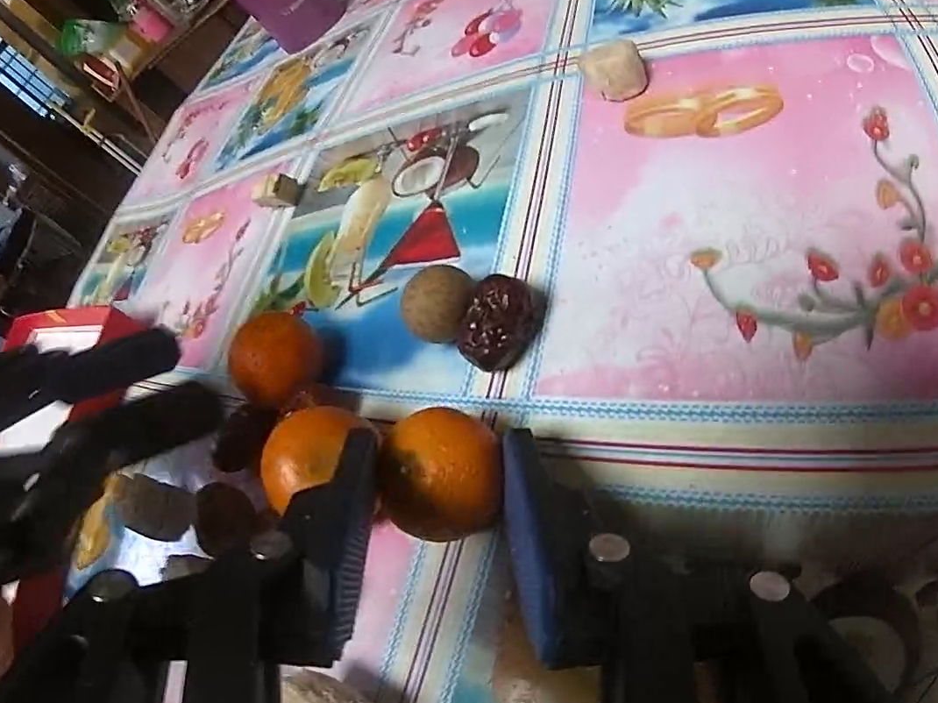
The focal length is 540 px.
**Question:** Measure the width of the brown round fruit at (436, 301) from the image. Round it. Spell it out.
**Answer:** Two centimetres

